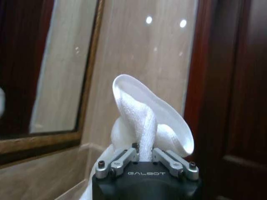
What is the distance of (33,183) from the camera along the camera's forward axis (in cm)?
32.1

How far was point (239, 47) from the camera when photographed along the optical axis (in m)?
0.593

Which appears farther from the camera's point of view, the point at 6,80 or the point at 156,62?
the point at 156,62

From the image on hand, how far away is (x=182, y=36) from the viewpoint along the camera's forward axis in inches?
22.03

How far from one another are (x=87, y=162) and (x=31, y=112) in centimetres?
33.7

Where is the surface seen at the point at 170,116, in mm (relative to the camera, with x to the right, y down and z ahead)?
(58, 19, 242)

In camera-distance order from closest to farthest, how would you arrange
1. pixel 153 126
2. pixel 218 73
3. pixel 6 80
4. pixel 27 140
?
pixel 153 126, pixel 27 140, pixel 6 80, pixel 218 73

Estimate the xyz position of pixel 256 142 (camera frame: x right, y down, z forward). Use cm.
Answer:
(47.5, 11.6, 54.8)

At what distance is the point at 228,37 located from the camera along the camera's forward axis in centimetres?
61.0

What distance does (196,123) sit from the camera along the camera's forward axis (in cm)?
49.8

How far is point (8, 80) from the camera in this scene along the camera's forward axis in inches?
14.78

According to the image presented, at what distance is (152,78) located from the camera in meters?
0.567

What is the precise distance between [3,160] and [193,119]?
1.709 ft

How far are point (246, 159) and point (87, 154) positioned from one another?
634 millimetres

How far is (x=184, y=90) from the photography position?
1.757 ft

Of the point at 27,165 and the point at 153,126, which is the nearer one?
the point at 153,126

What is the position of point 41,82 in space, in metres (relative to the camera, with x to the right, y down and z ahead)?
(-0.454, -0.074, 0.636)

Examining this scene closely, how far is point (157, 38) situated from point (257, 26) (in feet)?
1.399

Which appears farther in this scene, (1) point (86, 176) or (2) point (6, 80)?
(1) point (86, 176)

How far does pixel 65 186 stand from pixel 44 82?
0.397 meters

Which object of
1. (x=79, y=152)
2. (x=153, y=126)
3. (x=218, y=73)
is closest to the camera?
(x=153, y=126)

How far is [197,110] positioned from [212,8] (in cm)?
30.1

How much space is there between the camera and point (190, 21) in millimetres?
559
